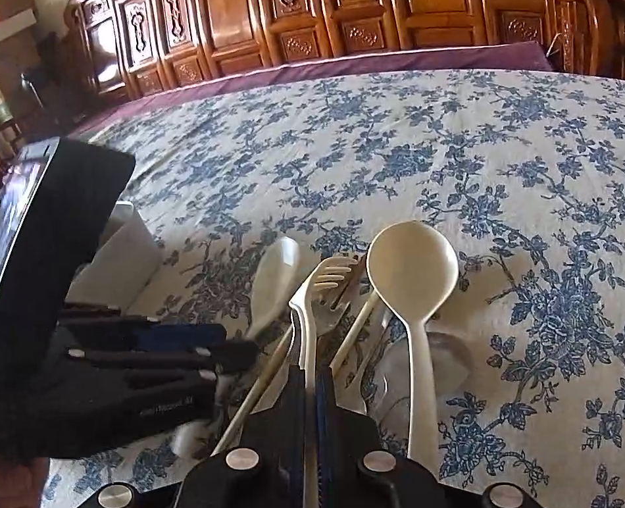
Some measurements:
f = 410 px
Checking: how far is the point at x=487, y=445 from my camera right now? Roughly is fine. Write numbers in words.
=> sixteen centimetres
Checking: how far is the point at x=216, y=216 from my camera right now? Roughly is fine. Write numbers in words.
=> thirty-seven centimetres
Checking: how far is the point at x=74, y=289 from my camera right now? Roughly is fine. Write numbers in words.
=> twenty-five centimetres
Checking: how far is the point at x=510, y=101 from my camera right now? Roughly is fine. Write numbers in words.
=> forty-two centimetres
